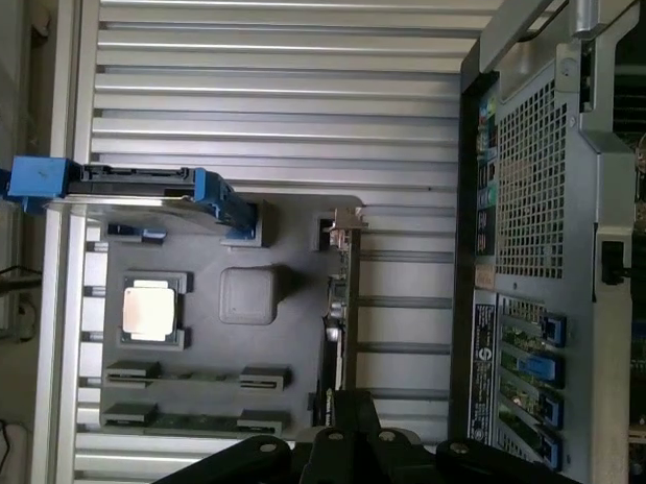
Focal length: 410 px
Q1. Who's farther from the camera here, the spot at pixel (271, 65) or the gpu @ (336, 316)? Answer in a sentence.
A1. Measured from the camera, the farther of the spot at pixel (271, 65) and the gpu @ (336, 316) is the spot at pixel (271, 65).

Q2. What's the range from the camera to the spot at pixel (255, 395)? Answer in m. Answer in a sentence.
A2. The camera sees the spot at pixel (255, 395) at a depth of 0.341 m.

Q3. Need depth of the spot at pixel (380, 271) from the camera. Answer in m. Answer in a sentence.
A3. The picture puts the spot at pixel (380, 271) at a depth of 0.358 m.

